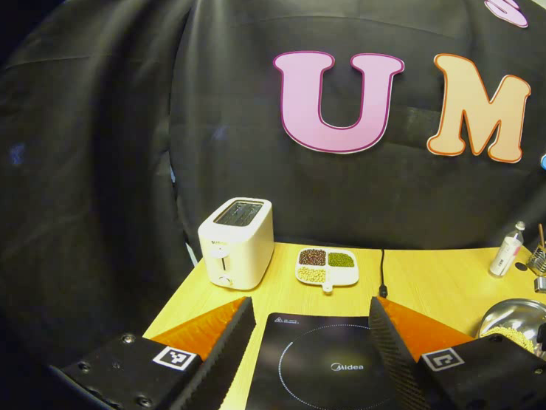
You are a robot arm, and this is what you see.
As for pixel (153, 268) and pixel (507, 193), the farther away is pixel (153, 268).
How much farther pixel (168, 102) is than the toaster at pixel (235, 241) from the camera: 15.5 centimetres.
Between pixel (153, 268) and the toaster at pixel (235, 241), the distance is 48.2 centimetres.
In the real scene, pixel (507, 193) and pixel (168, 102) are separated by 106.6 centimetres, point to point.
